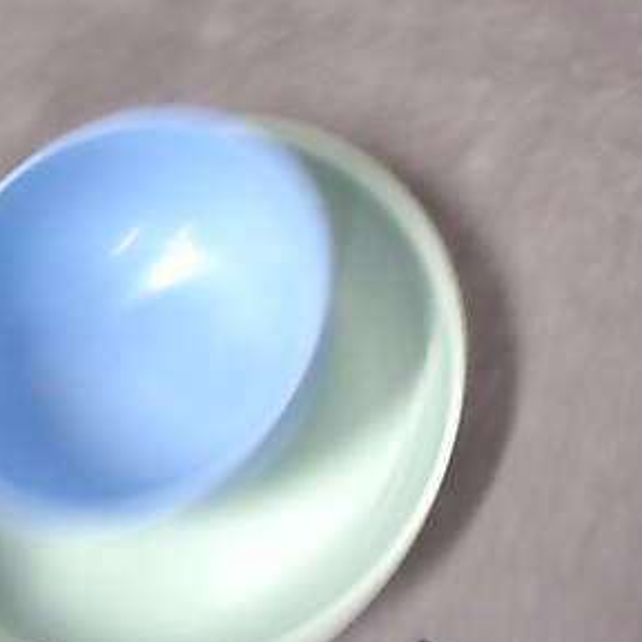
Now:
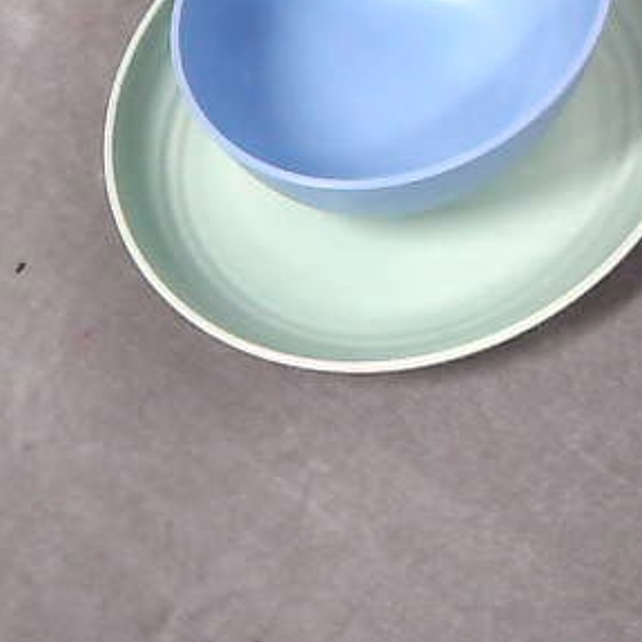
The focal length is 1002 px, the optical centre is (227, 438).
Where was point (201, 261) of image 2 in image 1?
[19, 592]
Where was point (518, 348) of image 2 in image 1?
[357, 620]
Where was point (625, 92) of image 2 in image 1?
[393, 328]
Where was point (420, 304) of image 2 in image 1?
[245, 594]
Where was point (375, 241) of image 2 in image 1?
[189, 532]
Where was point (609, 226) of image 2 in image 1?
[413, 472]
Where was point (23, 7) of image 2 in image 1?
out of view
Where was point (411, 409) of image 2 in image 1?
out of view
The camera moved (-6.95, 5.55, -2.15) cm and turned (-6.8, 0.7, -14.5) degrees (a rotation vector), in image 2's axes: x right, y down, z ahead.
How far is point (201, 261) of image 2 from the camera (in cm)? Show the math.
In image 1: (19, 592)
Lens distortion: small
With the camera's turn undone = (19, 592) rotated by (6.8, -0.7, 14.5) degrees = (-9, 415)
Disparity in x = -9 − 201 = -210 px
Pixels from centre = -9 − 227 = -236 px
Depth = (focal length × move right − pixels from centre × move ahead) / disparity = (1002 × (-6.95) − (-236) × (-2.15)) / (-210) = (-6963.9 − 507.4) / (-210) = -7471.3 / (-210) = 35.6 cm
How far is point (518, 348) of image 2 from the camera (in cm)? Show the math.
In image 1: (357, 620)
Lens distortion: small
With the camera's turn undone = (357, 620) rotated by (6.8, -0.7, 14.5) degrees = (309, 525)
Disparity in x = 309 − 518 = -209 px
Pixels from centre = 309 − 227 = 82 px
Depth = (focal length × move right − pixels from centre × move ahead) / disparity = (1002 × (-6.95) − 82 × (-2.15)) / (-209) = (-6963.9 − (-176.3)) / (-209) = -6787.6 / (-209) = 32.5 cm
